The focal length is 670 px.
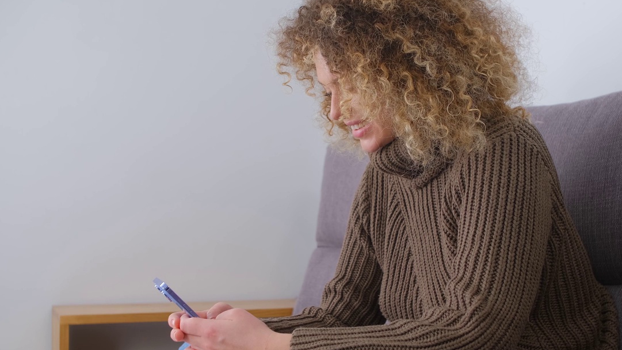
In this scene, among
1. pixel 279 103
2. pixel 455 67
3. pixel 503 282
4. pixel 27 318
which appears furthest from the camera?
pixel 279 103

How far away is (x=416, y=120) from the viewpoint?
99 cm

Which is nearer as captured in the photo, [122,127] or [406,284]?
[406,284]

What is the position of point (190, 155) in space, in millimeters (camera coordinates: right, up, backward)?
(-399, 66, -2209)

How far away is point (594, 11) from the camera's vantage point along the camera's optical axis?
1.45 metres

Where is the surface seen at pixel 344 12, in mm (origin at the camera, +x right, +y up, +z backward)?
(50, 246, -1017)

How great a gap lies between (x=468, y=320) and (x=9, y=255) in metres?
1.58

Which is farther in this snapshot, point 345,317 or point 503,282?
point 345,317

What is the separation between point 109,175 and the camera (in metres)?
2.09

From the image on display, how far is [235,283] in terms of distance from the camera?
7.50 feet

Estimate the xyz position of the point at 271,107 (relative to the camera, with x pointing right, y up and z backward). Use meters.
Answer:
(-0.14, 0.24, -2.34)

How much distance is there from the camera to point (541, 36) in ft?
5.30

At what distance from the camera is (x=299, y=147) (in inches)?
94.1

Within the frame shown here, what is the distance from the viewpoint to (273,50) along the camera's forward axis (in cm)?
227

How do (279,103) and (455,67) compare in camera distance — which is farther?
(279,103)

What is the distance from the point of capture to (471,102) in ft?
3.13

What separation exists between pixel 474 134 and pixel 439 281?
0.72ft

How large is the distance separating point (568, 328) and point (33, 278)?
161 centimetres

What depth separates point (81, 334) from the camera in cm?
209

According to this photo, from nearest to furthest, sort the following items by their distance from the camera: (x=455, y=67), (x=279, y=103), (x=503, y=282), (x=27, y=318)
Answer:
(x=503, y=282) < (x=455, y=67) < (x=27, y=318) < (x=279, y=103)

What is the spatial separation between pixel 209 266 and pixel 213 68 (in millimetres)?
668

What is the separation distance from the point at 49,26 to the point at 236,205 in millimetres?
816

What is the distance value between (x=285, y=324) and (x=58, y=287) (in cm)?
120
